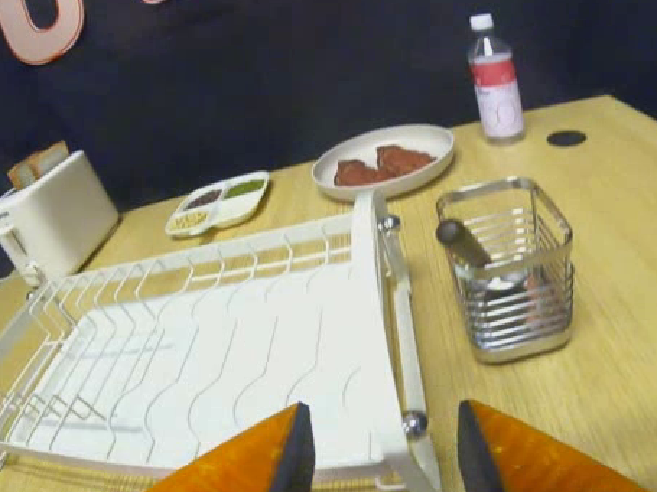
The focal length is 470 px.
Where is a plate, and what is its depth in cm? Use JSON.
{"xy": [415, 136], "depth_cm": 67.2}
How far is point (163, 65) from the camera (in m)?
0.728
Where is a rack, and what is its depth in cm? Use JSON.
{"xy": [159, 348], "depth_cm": 37.7}
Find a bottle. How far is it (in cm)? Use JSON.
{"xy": [493, 56], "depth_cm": 55.2}
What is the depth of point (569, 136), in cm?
58.2
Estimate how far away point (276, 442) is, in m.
0.115
